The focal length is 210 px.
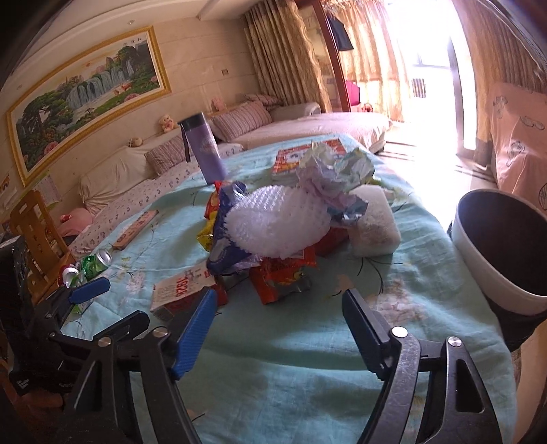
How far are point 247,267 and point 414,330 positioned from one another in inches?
6.58

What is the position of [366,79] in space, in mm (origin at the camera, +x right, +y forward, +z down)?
(1437, 2515, -2531)

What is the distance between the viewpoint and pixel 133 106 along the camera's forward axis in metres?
1.54

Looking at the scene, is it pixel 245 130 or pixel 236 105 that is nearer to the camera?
pixel 245 130

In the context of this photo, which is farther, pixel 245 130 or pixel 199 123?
pixel 245 130

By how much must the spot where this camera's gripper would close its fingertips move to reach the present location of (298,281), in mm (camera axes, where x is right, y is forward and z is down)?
(19, 65, 7)

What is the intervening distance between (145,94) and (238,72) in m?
1.28

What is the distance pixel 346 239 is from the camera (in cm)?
24.0

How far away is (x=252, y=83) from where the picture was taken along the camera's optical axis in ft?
7.77

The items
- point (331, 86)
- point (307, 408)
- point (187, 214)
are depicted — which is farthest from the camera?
point (331, 86)

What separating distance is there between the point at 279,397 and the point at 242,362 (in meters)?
0.04

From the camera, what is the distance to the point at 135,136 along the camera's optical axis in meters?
1.70

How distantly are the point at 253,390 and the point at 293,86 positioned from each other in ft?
9.09

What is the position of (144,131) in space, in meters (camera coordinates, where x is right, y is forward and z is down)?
(-1.450, 1.757, -1.128)

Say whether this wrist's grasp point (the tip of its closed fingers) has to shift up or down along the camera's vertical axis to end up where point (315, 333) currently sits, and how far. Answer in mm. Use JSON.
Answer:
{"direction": "down", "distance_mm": 44}

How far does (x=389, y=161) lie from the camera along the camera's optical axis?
5.094ft

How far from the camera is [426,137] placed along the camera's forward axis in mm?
1887

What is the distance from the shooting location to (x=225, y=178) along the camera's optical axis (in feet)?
1.70

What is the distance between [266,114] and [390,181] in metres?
2.33

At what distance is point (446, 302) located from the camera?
0.423 ft

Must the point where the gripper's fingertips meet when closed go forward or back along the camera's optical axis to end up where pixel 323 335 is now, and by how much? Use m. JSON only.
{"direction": "forward", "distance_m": 0.025}

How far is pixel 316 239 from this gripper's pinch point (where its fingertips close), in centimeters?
6.5

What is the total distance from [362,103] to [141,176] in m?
3.24

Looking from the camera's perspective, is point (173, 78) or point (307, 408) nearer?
point (307, 408)

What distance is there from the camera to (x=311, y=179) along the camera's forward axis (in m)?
0.17

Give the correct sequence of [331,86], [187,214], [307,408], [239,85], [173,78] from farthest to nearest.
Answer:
1. [239,85]
2. [331,86]
3. [173,78]
4. [187,214]
5. [307,408]

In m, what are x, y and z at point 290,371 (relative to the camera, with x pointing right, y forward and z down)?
(0.010, 0.135, 0.103)
